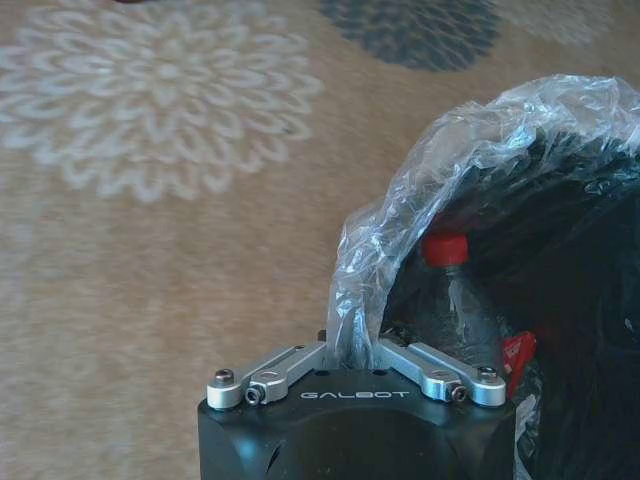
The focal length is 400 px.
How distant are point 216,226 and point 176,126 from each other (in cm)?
16.3

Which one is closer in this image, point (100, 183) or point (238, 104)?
point (100, 183)

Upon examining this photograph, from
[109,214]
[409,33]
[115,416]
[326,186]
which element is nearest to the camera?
[115,416]

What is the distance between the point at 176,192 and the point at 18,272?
0.190 meters

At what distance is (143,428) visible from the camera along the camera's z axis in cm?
38.7

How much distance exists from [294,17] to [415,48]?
219mm

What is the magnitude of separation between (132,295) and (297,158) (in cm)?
27.6

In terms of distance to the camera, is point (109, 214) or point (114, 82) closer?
point (109, 214)

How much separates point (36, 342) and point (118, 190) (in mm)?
192

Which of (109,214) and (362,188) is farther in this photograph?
(362,188)

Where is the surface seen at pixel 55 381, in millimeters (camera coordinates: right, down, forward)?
(-266, 136, 389)

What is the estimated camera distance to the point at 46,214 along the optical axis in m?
0.456

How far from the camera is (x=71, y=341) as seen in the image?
407 mm

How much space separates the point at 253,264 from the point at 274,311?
0.063 m

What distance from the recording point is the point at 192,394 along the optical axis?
1.337 feet

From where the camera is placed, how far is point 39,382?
0.387 m

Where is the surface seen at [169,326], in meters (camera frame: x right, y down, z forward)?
(-0.167, 0.089, 0.431)

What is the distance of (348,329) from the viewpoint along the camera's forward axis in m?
0.169

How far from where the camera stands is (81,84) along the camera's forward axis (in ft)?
1.768

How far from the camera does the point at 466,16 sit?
0.763m

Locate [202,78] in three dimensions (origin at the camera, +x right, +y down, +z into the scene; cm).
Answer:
(-17.7, -24.7, 58.1)

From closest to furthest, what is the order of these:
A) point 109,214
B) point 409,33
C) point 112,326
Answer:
1. point 112,326
2. point 109,214
3. point 409,33

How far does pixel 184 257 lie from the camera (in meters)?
0.466
